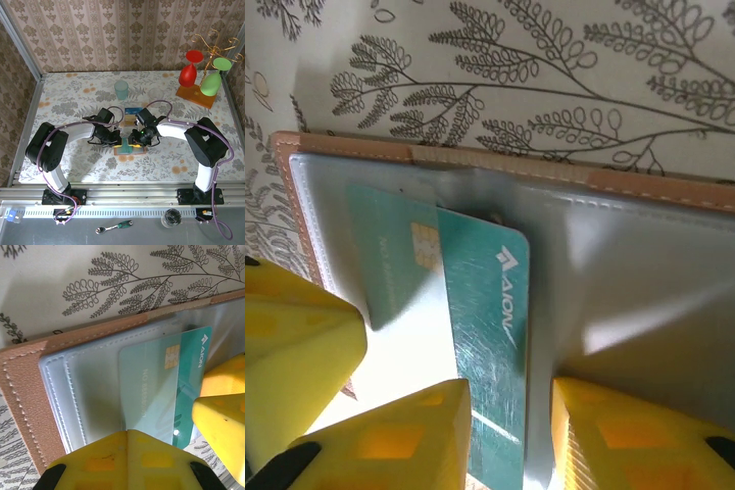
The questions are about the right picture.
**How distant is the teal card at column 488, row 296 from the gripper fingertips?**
Distance is 2.6 centimeters.

